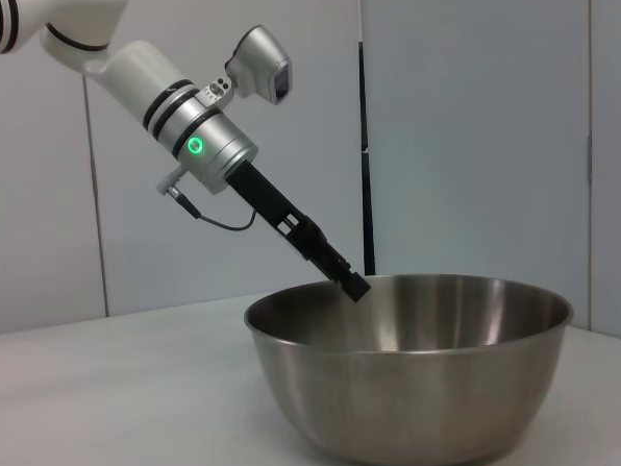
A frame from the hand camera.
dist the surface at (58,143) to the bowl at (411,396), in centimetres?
61.2 cm
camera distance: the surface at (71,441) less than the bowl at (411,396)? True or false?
False
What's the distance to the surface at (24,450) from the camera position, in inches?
17.7 in
